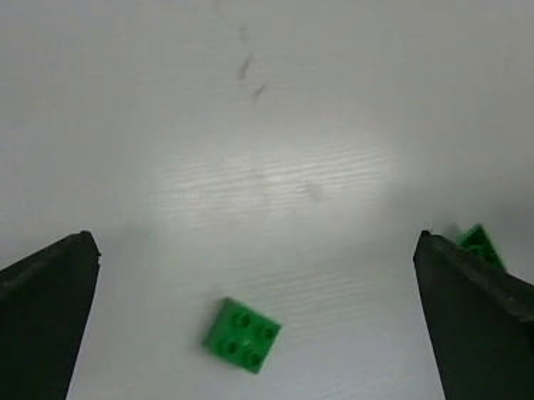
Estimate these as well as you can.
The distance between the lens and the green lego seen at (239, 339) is 32 cm.
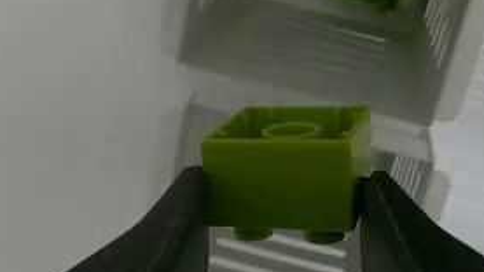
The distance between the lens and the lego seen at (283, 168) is 13 cm.
